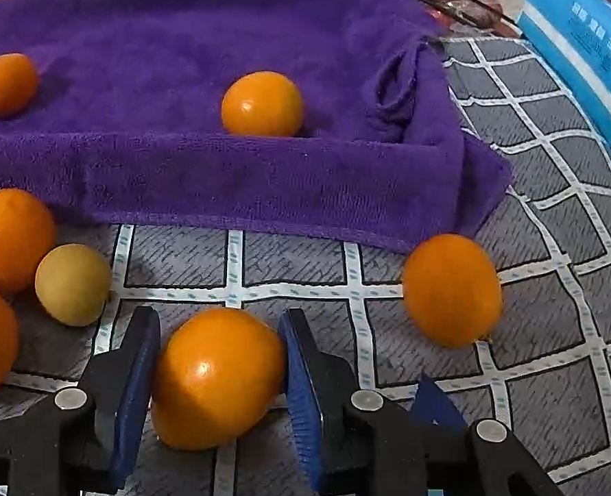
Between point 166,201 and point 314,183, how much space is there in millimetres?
53

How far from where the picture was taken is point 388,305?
140 millimetres

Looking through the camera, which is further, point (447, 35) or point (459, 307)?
point (447, 35)

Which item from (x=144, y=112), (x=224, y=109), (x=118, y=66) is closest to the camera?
(x=224, y=109)

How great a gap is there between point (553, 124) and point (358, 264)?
0.497ft

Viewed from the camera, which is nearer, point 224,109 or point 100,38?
point 224,109

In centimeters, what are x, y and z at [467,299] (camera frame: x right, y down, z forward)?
(4.8, 1.6, 11.8)

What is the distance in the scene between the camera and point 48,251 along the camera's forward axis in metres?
0.12

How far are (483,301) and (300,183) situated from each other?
7.0 cm

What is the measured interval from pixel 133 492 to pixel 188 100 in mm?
176

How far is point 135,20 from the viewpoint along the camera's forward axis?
25.7 cm

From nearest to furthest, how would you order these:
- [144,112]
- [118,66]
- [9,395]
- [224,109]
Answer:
[9,395] → [224,109] → [144,112] → [118,66]

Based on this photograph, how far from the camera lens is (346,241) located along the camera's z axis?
153 millimetres

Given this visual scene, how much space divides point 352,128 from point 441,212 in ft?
0.22

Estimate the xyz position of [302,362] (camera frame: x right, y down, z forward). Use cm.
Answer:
(0.0, 2.7, 9.9)

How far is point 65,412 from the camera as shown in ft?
0.22

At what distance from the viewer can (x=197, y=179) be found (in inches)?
5.41

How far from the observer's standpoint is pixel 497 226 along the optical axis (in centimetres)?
15.8

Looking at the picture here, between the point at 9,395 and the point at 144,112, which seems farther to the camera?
the point at 144,112

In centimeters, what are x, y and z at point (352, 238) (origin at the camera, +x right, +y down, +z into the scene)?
(1.7, -0.3, 14.9)

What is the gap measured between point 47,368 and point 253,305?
0.07 m

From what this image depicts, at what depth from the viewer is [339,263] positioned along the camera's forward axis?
14.9 centimetres

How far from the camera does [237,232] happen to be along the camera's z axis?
0.15 metres
